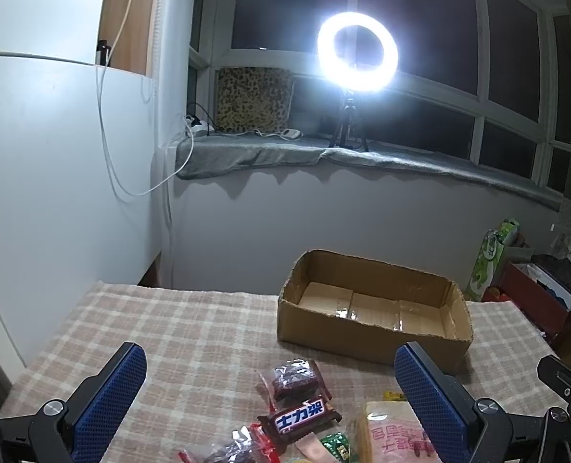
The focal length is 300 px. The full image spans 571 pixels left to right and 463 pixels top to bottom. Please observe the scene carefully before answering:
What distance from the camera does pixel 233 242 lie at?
2.848ft

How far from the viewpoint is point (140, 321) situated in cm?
37.1

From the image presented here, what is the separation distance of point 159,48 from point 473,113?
1701 millimetres

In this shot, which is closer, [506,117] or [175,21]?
[175,21]

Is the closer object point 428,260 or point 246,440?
point 246,440

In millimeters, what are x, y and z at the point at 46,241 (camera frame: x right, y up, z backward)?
(-338, -6, -322)

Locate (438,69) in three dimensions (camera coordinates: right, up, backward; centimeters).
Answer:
(89.5, 96.2, -137.2)

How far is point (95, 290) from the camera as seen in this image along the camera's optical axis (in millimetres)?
420

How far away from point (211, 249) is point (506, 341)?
2.591 ft

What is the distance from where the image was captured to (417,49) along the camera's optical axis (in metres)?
1.330

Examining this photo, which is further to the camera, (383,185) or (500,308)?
(383,185)

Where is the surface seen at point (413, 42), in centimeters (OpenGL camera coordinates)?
(72.6, 108.0, -131.4)

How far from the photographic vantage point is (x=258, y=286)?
92.4 cm

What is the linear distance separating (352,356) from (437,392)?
0.297 meters

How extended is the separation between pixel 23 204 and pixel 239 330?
34.2 centimetres

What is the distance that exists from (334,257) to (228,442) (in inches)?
13.15

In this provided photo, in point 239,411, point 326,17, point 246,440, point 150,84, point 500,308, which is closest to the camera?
point 246,440

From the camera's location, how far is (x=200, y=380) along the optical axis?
293 mm

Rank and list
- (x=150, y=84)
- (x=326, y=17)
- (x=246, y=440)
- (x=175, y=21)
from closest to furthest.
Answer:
(x=246, y=440) < (x=150, y=84) < (x=175, y=21) < (x=326, y=17)

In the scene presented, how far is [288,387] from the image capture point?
0.893 ft

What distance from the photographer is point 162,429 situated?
0.727 feet

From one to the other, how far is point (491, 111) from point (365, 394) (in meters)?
1.931

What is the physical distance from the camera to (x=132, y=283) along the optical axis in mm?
643
